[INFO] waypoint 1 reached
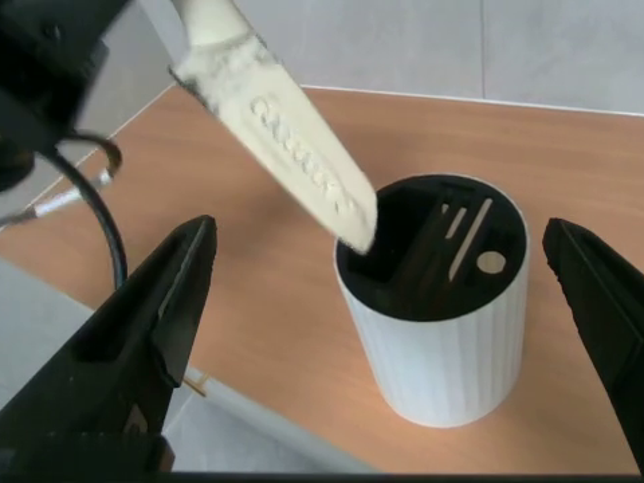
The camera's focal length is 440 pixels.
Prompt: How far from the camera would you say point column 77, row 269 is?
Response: Point column 77, row 269 sits about 802 mm away.

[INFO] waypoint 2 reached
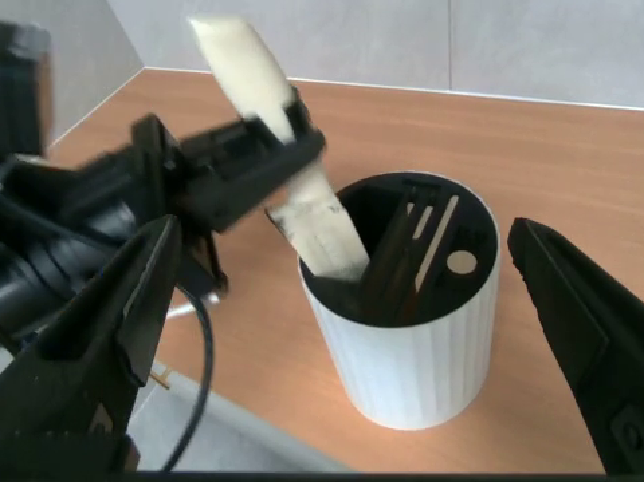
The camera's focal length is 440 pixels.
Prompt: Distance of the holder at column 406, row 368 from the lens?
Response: Somewhere near 336 mm.

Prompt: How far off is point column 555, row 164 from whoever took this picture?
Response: 616 mm, roughly.

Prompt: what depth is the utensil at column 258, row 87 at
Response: It's about 248 mm away.

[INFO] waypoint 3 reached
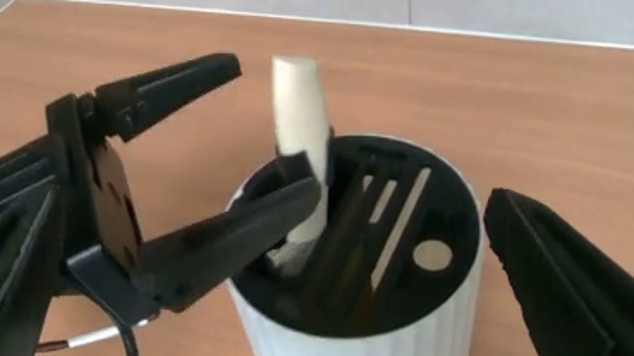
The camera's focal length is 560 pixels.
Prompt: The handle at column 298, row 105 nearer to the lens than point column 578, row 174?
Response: Yes

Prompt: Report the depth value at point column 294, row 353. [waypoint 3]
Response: Maybe 315 mm.

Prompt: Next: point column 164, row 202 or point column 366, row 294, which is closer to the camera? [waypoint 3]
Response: Point column 366, row 294, I think.

